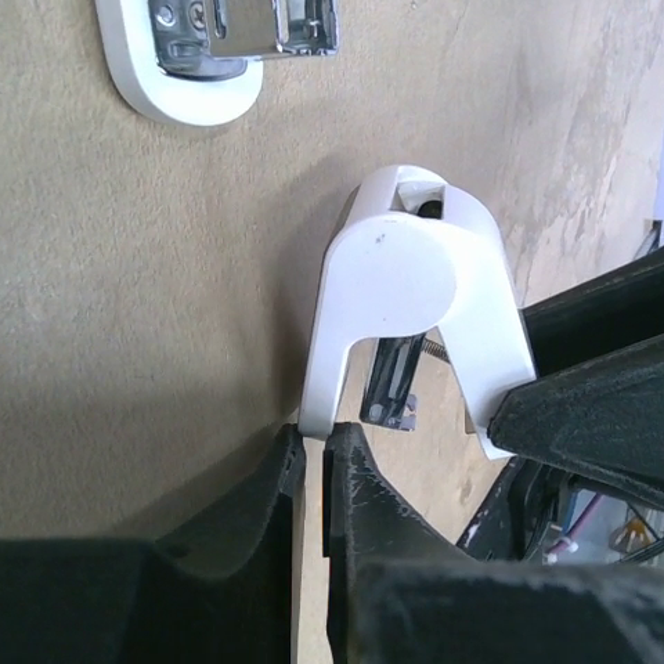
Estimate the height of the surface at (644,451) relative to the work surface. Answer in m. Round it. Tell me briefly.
Its height is 0.08 metres.
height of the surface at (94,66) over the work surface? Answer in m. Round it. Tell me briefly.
Its height is 0.00 metres.
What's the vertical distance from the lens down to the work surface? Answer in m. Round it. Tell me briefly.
It's 0.09 metres up.
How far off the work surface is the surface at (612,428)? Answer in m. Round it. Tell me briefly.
It's 0.07 metres up.
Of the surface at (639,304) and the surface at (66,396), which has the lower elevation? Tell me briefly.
The surface at (66,396) is lower.
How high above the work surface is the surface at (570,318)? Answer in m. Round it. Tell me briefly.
Its height is 0.06 metres.
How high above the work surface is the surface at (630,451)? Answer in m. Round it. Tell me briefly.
It's 0.08 metres up.
